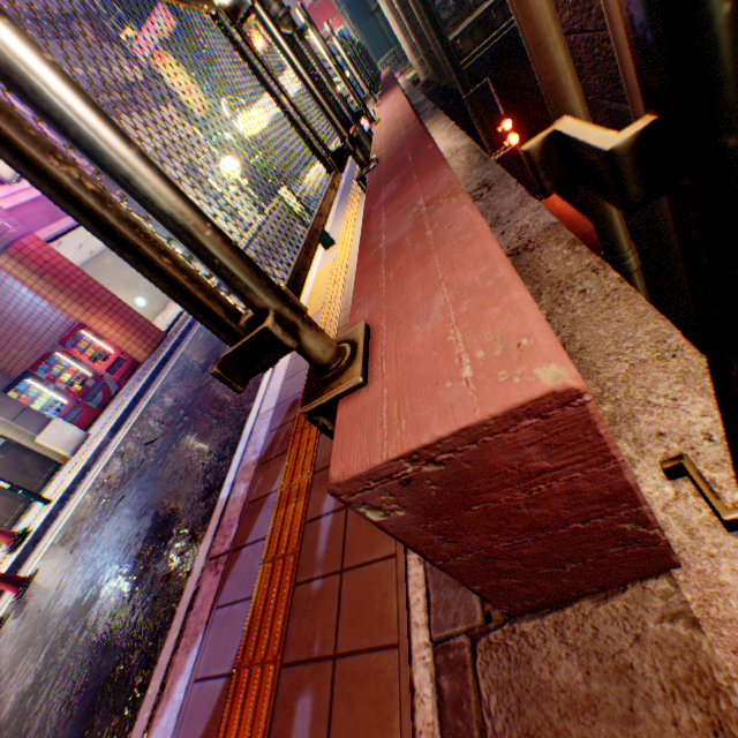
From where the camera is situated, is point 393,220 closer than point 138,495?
Yes

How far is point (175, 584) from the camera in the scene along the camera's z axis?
122 inches

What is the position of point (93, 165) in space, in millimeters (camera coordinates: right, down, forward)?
(-485, -359, 651)

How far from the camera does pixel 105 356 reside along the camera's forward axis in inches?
459

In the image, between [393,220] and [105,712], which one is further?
[105,712]

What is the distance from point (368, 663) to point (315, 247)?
1.76m

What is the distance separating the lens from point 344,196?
872 centimetres

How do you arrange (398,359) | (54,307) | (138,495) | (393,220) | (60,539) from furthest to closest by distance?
(54,307) → (60,539) → (138,495) → (393,220) → (398,359)

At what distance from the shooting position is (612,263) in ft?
9.52

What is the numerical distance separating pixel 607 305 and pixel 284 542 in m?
2.13

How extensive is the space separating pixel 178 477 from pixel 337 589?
3.56 meters

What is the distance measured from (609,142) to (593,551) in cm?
87

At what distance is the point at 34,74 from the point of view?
0.57 m

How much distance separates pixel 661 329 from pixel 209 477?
13.4 feet

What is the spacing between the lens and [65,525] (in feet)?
21.1

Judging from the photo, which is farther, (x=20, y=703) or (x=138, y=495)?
(x=138, y=495)

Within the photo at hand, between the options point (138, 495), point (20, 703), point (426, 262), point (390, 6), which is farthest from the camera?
point (390, 6)

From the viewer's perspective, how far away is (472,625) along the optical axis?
4.24 ft

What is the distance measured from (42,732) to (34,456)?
309 inches

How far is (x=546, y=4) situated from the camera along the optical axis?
1.99 meters

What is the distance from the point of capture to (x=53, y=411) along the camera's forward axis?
988cm

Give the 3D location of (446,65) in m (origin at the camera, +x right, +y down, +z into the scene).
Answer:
(3.78, -14.74, 17.91)

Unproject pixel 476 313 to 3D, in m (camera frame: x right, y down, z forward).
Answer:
(0.23, -0.12, 0.77)
